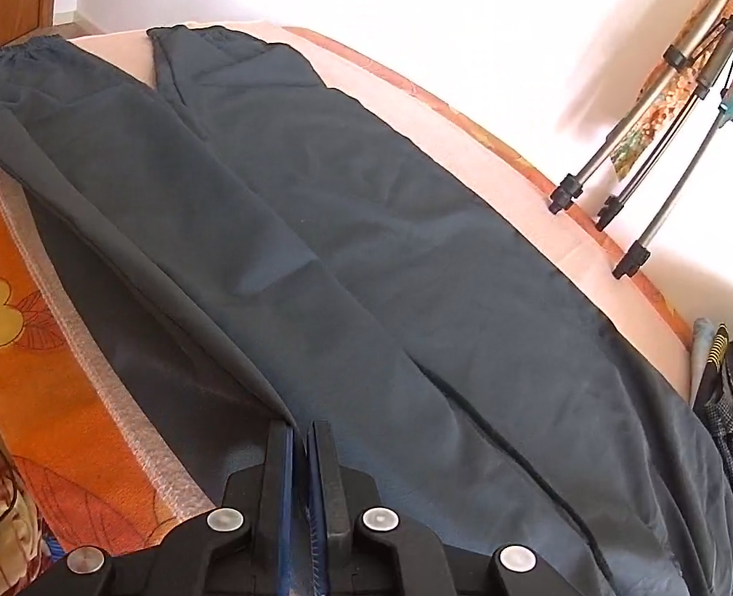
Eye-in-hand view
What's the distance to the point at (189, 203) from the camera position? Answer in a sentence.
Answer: The depth at the point at (189, 203) is 9.8 in.
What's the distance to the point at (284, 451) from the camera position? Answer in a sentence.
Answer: The depth at the point at (284, 451) is 3.9 in.
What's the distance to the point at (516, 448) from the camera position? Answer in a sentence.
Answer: The depth at the point at (516, 448) is 9.4 in.
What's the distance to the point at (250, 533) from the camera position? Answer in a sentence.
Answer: The depth at the point at (250, 533) is 2.8 in.
